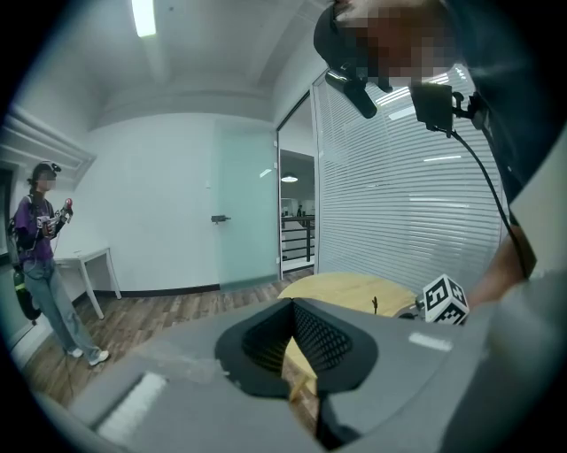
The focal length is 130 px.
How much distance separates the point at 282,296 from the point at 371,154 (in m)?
0.873

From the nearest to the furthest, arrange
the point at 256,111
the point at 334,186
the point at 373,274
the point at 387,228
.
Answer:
the point at 387,228
the point at 373,274
the point at 334,186
the point at 256,111

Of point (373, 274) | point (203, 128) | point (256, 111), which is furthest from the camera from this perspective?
point (256, 111)

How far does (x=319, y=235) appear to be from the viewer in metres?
1.076

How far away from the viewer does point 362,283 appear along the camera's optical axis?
56.4cm

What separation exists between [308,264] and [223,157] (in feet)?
7.223

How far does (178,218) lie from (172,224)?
11.0 centimetres

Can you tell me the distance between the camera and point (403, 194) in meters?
0.510

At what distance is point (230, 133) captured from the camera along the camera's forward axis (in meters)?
1.433

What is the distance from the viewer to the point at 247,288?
5.687ft

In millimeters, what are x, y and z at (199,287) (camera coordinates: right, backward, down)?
(-1147, -1494, 766)

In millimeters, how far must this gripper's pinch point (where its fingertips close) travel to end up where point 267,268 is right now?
1862

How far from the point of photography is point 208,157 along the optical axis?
1.376 metres

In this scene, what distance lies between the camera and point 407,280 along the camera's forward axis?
0.502 m

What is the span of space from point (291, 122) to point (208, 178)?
5.080ft

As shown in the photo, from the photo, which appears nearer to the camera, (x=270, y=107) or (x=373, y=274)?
(x=373, y=274)

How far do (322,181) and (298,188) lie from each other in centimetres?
128.8

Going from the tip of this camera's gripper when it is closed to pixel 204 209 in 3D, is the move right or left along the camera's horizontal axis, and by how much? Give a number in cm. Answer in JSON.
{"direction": "left", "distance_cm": 100.0}

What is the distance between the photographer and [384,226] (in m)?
0.618

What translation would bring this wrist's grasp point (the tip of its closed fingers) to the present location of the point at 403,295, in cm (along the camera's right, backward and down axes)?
(49.8, -32.4, 23.4)

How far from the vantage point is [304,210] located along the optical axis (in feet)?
7.683

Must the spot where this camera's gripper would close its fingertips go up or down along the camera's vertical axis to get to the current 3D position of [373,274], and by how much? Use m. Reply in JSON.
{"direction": "down", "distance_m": 0.213}

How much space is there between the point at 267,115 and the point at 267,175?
0.954 m

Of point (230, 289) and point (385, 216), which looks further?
point (230, 289)

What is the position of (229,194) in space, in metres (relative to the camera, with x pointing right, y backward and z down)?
(-0.699, -1.536, -0.431)

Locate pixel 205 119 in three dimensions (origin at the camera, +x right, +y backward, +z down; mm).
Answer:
(-1061, -1274, -1435)
